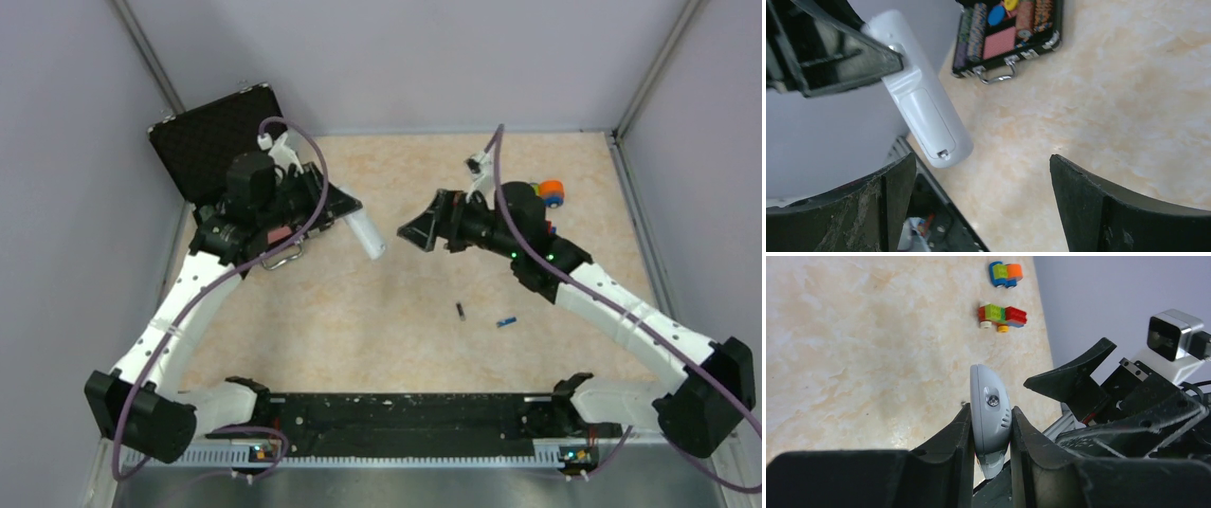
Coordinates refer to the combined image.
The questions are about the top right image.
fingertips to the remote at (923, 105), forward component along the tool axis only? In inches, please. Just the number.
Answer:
2.2
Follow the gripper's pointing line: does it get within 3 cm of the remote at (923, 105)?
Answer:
No.
